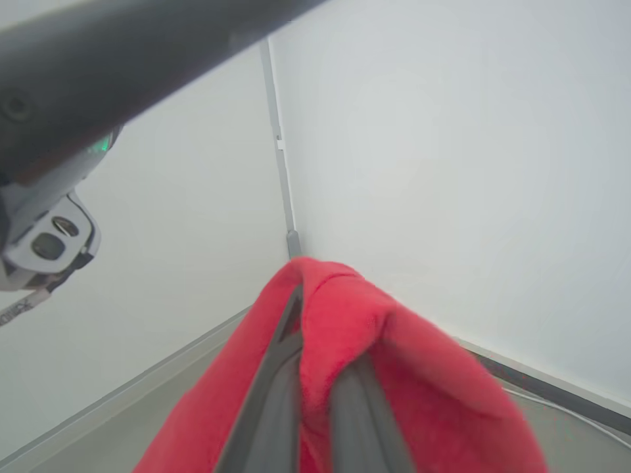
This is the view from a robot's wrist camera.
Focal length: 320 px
For this image, determine the depth of the spot at (551, 66). approx. 49 cm
Between the spot at (453, 196) and the spot at (519, 69), which is nearer the lens? the spot at (519, 69)
Length of the straight line joining the spot at (135, 366) and the spot at (551, 66)? approx. 96 cm
